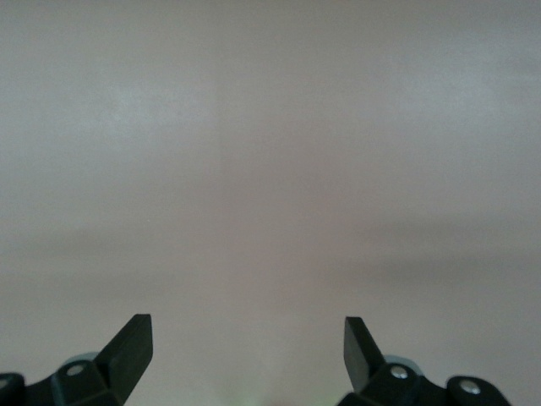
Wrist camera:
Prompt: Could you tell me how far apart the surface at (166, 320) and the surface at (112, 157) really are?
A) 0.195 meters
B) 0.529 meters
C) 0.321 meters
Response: C)

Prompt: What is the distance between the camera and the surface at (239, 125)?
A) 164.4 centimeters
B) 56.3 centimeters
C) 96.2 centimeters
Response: B)

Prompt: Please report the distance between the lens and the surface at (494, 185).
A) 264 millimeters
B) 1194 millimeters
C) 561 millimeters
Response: C)

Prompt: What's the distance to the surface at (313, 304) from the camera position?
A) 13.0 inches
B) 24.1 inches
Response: B)

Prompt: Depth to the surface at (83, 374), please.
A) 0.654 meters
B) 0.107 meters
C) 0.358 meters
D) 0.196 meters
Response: B)

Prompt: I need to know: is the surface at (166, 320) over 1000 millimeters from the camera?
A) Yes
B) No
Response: B)

